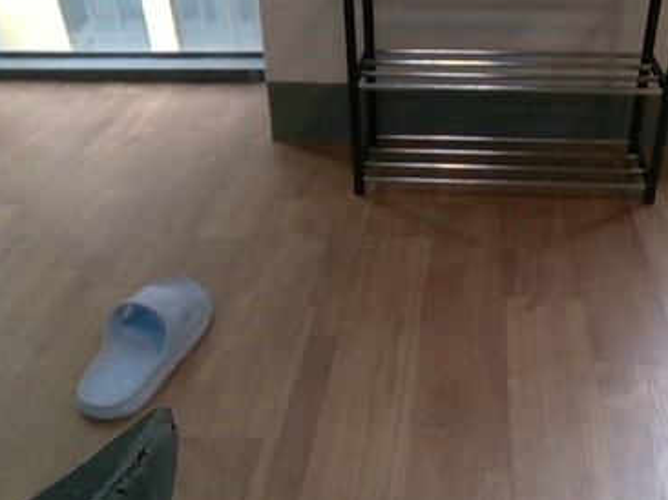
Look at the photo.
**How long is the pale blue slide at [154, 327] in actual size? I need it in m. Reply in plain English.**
The physical length of the pale blue slide at [154, 327] comes to roughly 0.204 m.

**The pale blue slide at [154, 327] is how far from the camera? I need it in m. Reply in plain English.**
Along the camera's viewing axis, the pale blue slide at [154, 327] is 0.857 m out.

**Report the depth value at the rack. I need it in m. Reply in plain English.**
The rack lies at roughly 1.341 m from the camera.

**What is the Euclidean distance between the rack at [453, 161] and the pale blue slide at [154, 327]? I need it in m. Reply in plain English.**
The distance from the rack at [453, 161] to the pale blue slide at [154, 327] is 0.669 m.

